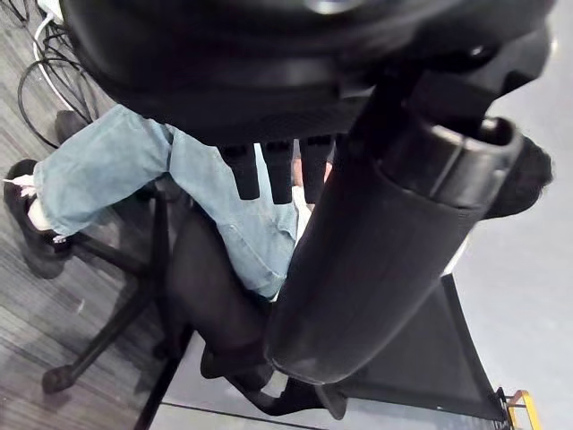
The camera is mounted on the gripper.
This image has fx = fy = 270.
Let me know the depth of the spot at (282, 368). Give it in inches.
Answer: 3.0 in
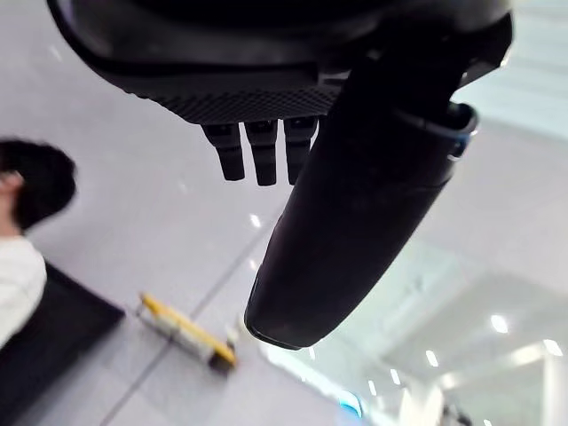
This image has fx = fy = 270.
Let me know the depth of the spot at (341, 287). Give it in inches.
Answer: 2.4 in
